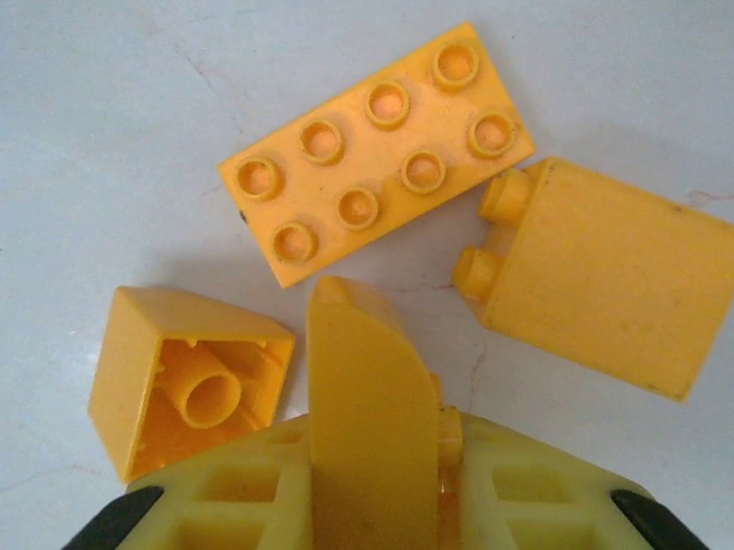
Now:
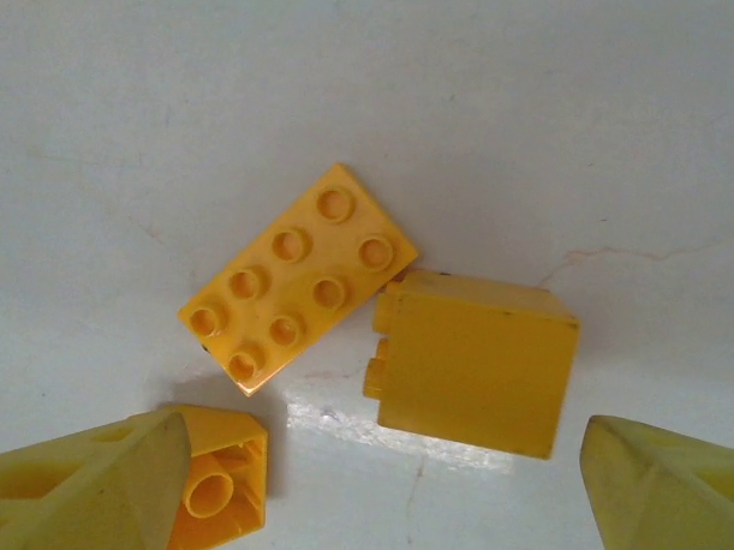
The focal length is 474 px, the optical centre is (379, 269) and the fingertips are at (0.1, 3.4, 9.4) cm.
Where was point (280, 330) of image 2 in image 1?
[351, 207]
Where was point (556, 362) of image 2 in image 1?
[724, 278]
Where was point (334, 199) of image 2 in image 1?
[456, 60]
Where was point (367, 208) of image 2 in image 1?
[491, 78]
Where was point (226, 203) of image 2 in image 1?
[308, 48]
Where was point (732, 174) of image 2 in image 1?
out of view
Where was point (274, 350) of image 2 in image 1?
[337, 231]
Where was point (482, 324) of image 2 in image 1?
[648, 217]
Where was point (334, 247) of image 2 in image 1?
[443, 118]
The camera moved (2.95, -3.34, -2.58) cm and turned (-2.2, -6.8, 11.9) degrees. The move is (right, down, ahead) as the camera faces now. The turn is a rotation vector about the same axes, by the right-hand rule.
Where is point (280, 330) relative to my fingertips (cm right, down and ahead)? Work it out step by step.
Match in image 1: (351, 207)
Lens distortion: small
With the camera's turn undone = (351, 207) rotated by (2.2, 6.8, -11.9) degrees = (393, 190)
Shift in y = 190 - 330 = -140 px
Pixels from centre = 190 - 269 = -79 px
Depth = (focal length * move down - pixels from centre * move ahead) / shift = (474 * (-3.34) - (-79) * (-2.58)) / (-140) = (-1583.16 - 203.82) / (-140) = -1786.98 / (-140) = 12.8 cm
Right of the camera = (x - centre x) * depth / focal length = (280 - 379) * 12.8 / 474 = -2.7 cm
Down from the camera = (y - centre y) * depth / focal length = (330 - 269) * 12.8 / 474 = 1.6 cm
Offset = (right, down, depth) - fingertips = (-2.7, 1.6, 12.8) - (0.1, 3.4, 9.4) = (-2.8, -1.8, 3.4) cm
Would closing now pinch that exact spot? no
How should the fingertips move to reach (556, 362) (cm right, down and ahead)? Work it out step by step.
Match in image 1: (724, 278)
Lens distortion: small
With the camera's turn undone = (724, 278) rotated by (2.2, 6.8, -11.9) degrees = (811, 175)
Shift in x = 811 - 556 = 255 px
Pixels from centre = 811 - 379 = 432 px
Depth = (focal length * move right - pixels from centre * move ahead) / shift = (474 * 2.95 - 432 * (-2.58)) / 255 = (1398.3 - (-1114.56)) / 255 = 2512.86 / 255 = 9.9 cm
Right of the camera = (x - centre x) * depth / focal length = (556 - 379) * 9.9 / 474 = 3.7 cm
Down from the camera = (y - centre y) * depth / focal length = (362 - 269) * 9.9 / 474 = 1.9 cm
Offset = (right, down, depth) - fingertips = (3.7, 1.9, 9.9) - (0.1, 3.4, 9.4) = (3.6, -1.5, 0.5) cm
Would closing now pinch that exact spot? maybe
